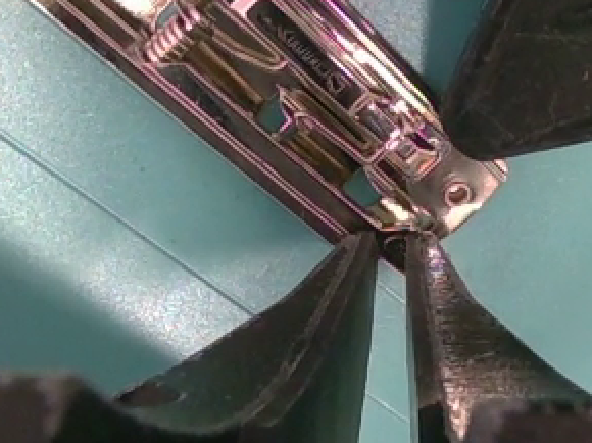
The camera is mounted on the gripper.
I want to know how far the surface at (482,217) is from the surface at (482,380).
Looks like 81mm.
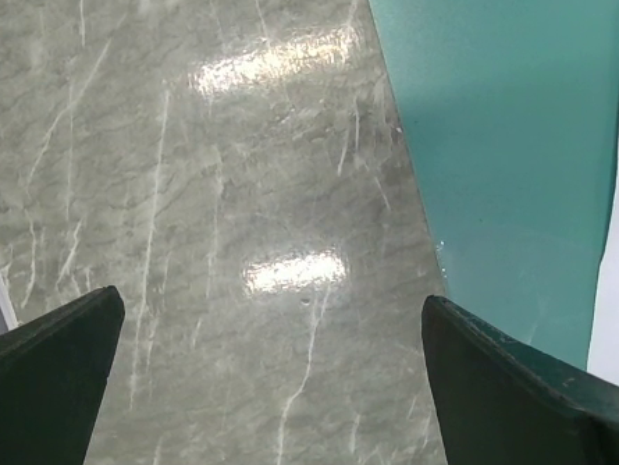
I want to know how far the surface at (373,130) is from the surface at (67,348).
Looks like 212mm.
